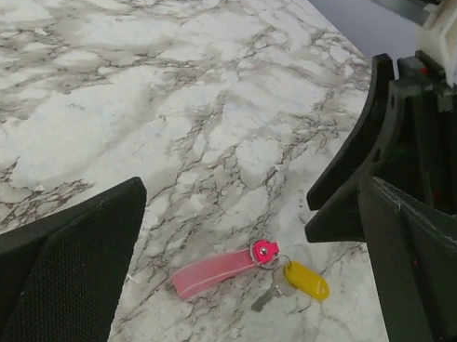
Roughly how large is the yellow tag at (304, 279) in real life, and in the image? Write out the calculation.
Real size ~ 4.9 cm
Edge pixels: (285, 267), (329, 295)
Apparent size = sqrt((329 - 285)**2 + (295 - 267)**2) = 52 px
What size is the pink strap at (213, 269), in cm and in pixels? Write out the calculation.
Real size ~ 6.9 cm
Edge pixels: (175, 287), (249, 253)
Apparent size = sqrt((249 - 175)**2 + (287 - 253)**2) = 81 px
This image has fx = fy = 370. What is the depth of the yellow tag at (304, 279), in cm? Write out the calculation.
Distance from the camera = focal length * real size / apparent size = 370 * 4.9 / 52 = 34.9 cm
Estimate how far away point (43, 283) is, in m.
0.080
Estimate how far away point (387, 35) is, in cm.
70.1
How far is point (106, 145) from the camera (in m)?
0.322
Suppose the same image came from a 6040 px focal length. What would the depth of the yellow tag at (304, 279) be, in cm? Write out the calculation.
Distance from the camera = focal length * real size / apparent size = 6040 * 4.9 / 52 = 569.2 cm
